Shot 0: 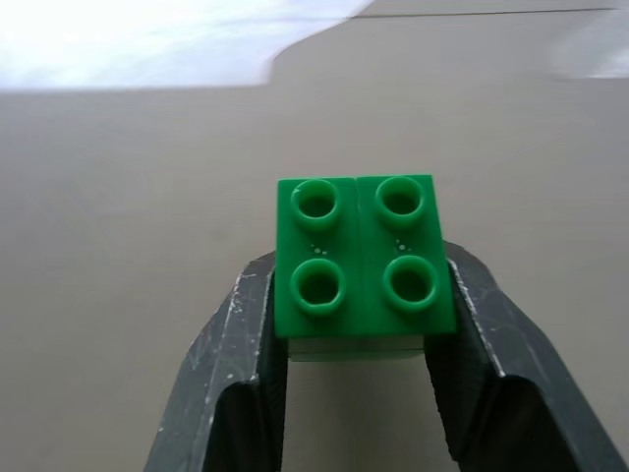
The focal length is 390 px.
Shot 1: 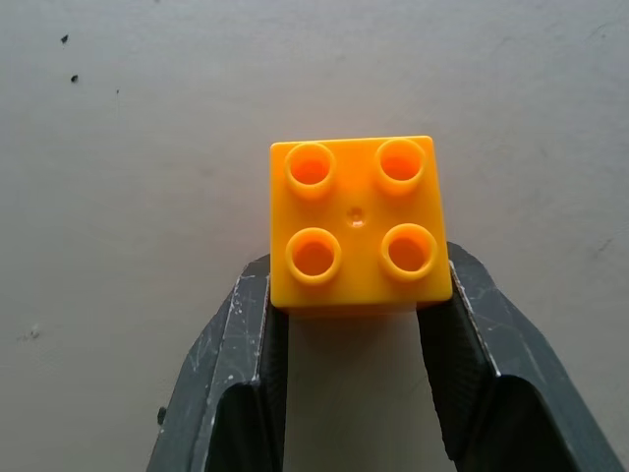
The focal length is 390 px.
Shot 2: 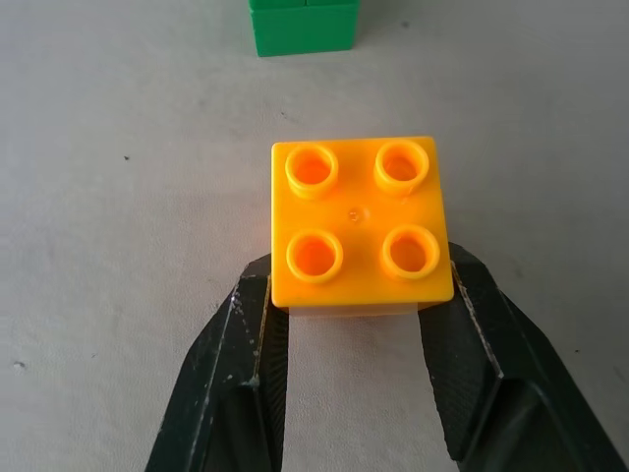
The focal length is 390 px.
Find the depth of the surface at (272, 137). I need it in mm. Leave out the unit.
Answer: 131
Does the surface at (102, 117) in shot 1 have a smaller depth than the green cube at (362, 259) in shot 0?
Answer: No
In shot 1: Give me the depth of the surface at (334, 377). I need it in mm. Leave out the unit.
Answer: 76
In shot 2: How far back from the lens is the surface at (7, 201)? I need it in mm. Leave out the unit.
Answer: 121
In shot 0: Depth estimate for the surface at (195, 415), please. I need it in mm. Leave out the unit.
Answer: 54
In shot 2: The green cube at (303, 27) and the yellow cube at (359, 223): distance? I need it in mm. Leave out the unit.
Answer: 89
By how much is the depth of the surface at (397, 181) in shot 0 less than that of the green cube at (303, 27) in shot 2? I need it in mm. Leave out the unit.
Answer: 55
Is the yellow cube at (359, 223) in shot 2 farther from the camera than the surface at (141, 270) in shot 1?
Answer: No
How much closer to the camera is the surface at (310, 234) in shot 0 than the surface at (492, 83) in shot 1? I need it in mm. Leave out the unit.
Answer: 41
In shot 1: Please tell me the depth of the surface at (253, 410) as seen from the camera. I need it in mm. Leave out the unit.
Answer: 61
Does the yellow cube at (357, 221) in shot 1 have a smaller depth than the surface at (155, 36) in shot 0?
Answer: Yes
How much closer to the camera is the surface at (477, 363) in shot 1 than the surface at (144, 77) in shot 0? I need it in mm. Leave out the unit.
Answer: 108
